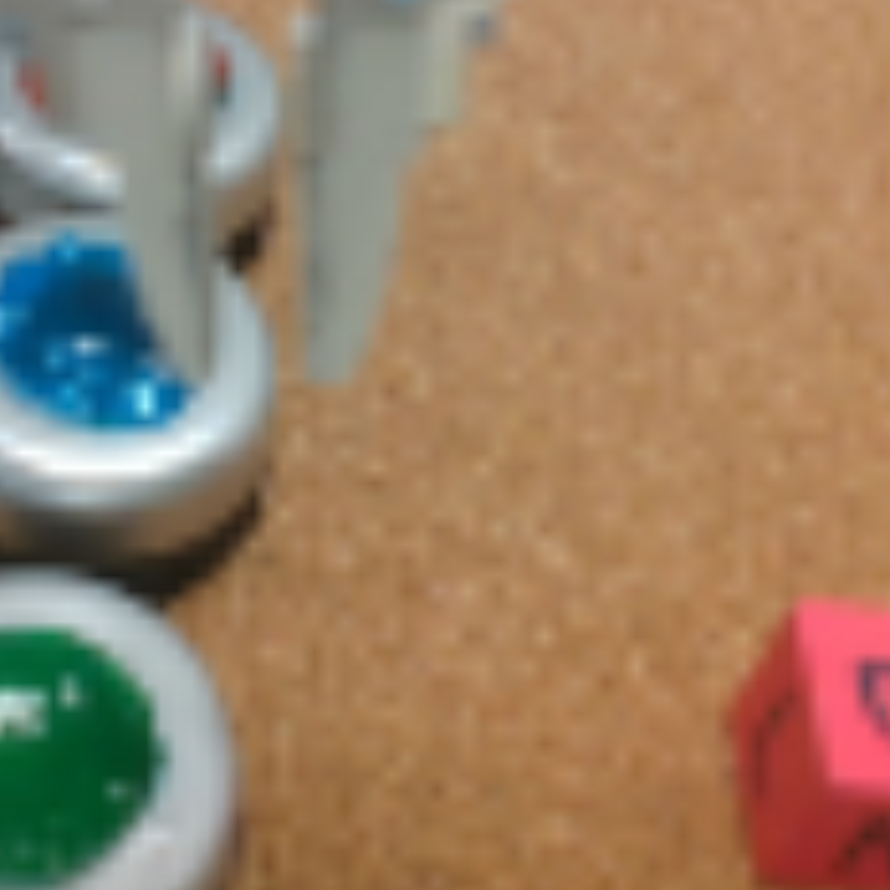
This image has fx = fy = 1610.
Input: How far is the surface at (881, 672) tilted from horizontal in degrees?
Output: around 2 degrees
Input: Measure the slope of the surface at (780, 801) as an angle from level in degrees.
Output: around 89 degrees
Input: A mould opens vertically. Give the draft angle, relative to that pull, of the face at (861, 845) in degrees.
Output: around 3 degrees
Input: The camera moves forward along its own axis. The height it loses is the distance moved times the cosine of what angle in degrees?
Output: around 40 degrees
